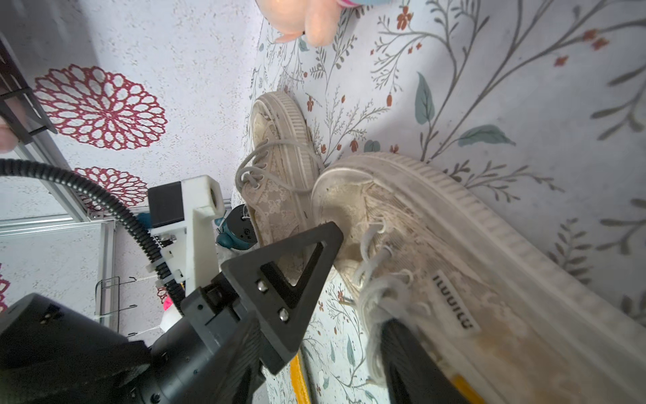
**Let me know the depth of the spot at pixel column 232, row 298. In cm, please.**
~14 cm

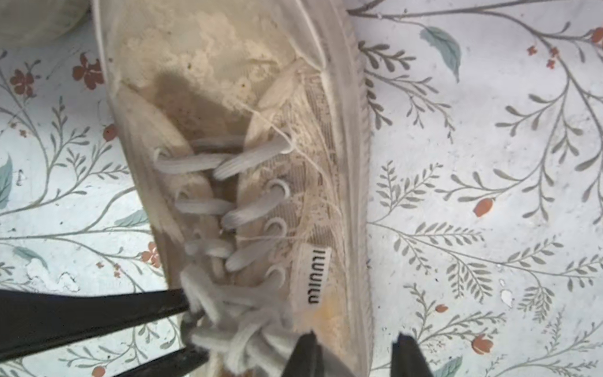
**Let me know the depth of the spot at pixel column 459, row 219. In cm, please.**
~20 cm

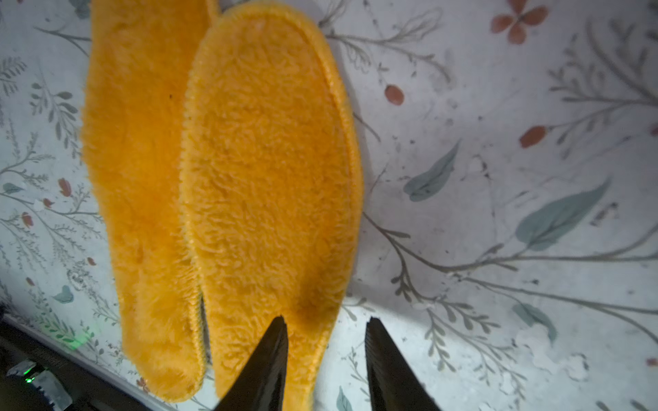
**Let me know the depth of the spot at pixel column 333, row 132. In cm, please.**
~9 cm

